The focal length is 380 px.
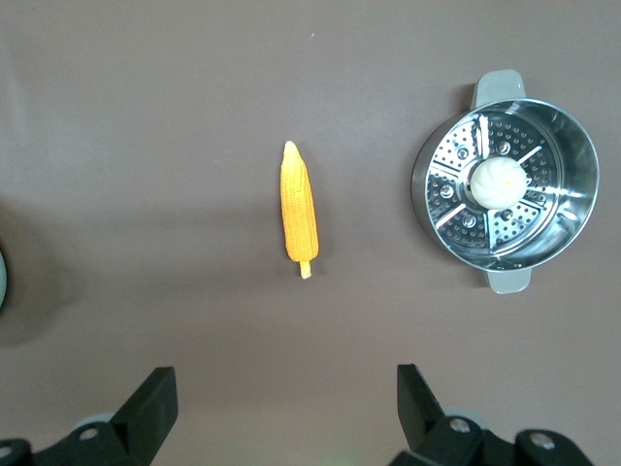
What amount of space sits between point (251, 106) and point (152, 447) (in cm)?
51.4

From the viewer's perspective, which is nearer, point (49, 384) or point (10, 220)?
point (10, 220)

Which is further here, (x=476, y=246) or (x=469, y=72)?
(x=476, y=246)

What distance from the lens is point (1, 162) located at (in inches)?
22.90

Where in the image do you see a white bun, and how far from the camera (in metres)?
(496, 183), 0.537 metres

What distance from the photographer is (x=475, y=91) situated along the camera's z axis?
0.504 meters

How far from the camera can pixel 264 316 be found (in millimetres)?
625

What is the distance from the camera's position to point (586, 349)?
0.631 m

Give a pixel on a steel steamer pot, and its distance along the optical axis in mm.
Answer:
(571, 185), 551 mm

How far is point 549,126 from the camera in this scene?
21.20 inches

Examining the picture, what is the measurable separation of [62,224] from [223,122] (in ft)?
1.018

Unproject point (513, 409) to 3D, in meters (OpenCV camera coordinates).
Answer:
(0.353, 0.306, 0.653)

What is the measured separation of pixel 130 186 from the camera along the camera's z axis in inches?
23.15

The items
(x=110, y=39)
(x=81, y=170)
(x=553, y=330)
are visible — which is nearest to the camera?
(x=110, y=39)

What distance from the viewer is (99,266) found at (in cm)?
61.2

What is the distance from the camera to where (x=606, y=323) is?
62.2cm

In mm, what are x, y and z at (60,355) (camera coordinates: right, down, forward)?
(-435, 209, 641)

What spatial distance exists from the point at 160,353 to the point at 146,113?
1.296 feet

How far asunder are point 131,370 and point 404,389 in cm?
64.0
